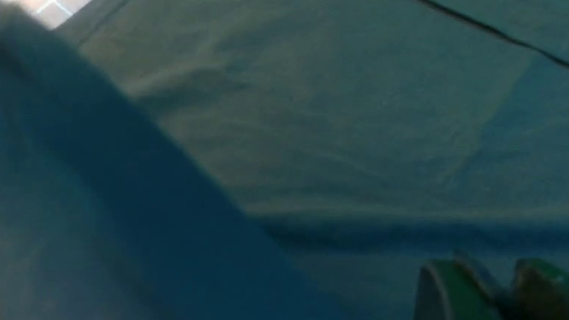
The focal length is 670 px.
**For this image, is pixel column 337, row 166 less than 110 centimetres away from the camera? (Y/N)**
Y

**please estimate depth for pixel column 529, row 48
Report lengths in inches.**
It's 19.9 inches away.

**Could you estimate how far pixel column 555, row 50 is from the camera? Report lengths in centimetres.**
Its depth is about 49.9 centimetres.

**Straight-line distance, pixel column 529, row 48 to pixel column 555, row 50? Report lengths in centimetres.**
Estimated: 1.7 centimetres.

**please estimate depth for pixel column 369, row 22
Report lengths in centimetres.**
It's about 53.6 centimetres away.

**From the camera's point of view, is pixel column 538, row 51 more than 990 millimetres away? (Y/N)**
N

